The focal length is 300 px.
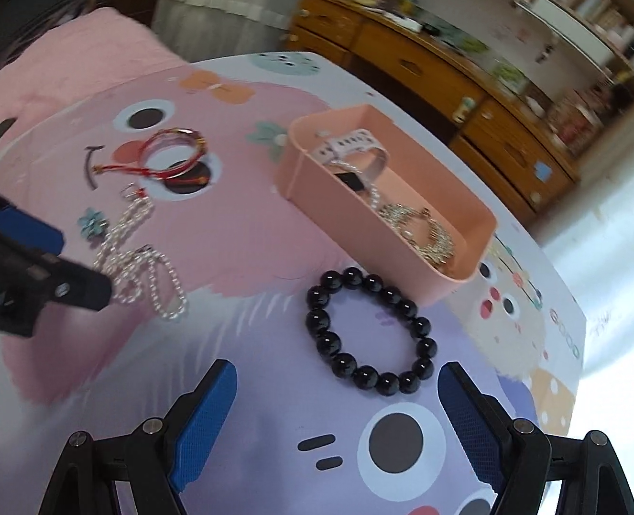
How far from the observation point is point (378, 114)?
26.9 cm

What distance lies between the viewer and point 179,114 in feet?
0.842

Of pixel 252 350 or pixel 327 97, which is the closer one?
pixel 252 350

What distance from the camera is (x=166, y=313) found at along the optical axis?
0.510 ft

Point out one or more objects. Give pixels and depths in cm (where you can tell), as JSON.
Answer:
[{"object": "wooden dresser", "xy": [443, 71], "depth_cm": 68.9}, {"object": "pink tray", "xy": [372, 228], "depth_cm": 18.9}, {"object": "black bead bracelet", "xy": [367, 332]}, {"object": "pale-strapped watch", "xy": [353, 153]}]

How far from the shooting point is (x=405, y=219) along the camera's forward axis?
9.89 inches

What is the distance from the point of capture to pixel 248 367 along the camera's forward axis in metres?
0.154

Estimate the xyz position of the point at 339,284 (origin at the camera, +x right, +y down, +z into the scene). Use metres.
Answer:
(0.015, 0.018, 0.188)

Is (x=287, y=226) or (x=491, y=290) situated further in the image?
(x=491, y=290)

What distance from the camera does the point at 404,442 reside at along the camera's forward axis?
0.499 ft

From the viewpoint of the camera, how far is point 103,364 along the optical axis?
0.127 metres

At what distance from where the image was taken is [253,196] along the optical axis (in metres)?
0.222

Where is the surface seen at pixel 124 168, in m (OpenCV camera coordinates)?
(-0.161, -0.079, 0.200)

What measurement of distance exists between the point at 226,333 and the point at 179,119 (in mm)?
225

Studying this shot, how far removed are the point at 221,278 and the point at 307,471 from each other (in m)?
0.127

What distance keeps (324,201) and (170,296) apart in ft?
0.396

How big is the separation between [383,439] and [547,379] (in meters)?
0.211

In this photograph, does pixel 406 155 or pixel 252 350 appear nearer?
pixel 252 350
